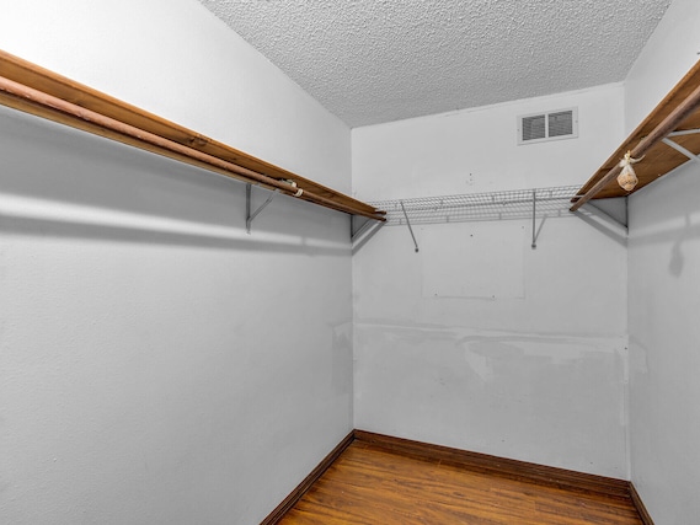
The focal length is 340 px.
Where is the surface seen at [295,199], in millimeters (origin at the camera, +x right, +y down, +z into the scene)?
(-303, -355, 1943)

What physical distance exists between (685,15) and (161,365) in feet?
7.54

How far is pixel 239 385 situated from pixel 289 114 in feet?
4.76

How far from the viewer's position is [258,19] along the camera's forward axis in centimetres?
147

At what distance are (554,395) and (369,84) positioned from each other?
217 centimetres

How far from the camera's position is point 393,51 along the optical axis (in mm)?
1660

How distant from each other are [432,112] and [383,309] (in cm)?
143

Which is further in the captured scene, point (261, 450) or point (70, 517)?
point (261, 450)

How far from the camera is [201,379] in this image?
1.38m

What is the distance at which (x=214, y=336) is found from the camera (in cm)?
145

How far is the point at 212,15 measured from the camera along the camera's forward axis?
1.45m

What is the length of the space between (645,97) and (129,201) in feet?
7.49

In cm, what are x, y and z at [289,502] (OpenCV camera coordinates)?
(-32, 130, 186)

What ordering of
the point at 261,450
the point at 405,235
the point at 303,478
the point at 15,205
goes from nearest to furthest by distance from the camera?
the point at 15,205, the point at 261,450, the point at 303,478, the point at 405,235

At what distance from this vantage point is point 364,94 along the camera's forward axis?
2095 millimetres

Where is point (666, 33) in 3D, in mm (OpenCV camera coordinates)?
(1318, -953, 1374)

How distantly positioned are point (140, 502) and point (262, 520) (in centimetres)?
75

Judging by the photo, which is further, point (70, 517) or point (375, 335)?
point (375, 335)

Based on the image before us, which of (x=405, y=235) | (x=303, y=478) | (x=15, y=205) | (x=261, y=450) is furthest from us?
(x=405, y=235)

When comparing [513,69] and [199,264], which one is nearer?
[199,264]

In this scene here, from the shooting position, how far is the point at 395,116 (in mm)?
2396

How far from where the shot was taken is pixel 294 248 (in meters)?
1.97

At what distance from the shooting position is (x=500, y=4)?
1.35m
